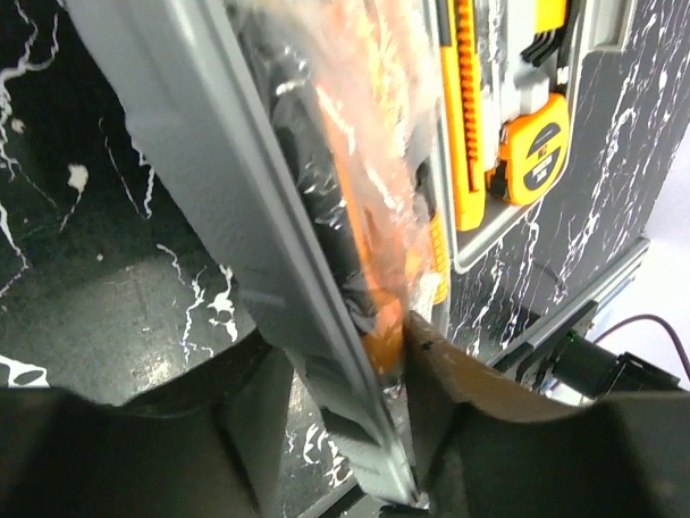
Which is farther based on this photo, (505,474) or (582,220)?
(582,220)

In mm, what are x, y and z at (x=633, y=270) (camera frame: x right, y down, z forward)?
(469, 19, 705)

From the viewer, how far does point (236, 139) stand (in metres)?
0.066

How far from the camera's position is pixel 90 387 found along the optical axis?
154 millimetres

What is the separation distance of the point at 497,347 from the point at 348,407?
34.4 cm

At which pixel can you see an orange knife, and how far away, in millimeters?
[464, 100], 187 millimeters

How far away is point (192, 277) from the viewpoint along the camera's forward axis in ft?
0.537

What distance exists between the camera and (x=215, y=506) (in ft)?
0.223

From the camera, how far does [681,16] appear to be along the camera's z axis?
0.390 metres

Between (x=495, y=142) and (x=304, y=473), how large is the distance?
0.737 feet

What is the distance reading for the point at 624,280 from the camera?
0.682 metres

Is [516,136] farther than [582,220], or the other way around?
[582,220]

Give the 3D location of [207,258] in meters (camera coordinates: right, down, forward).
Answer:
(-0.051, 0.000, 0.164)

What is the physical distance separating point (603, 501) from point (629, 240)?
0.696 meters

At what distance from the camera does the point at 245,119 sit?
6.6cm

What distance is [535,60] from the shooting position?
215mm

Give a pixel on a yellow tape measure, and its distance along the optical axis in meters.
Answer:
(536, 144), 0.233 meters

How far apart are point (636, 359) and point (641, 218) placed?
22.4cm

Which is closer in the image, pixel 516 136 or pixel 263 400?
pixel 263 400
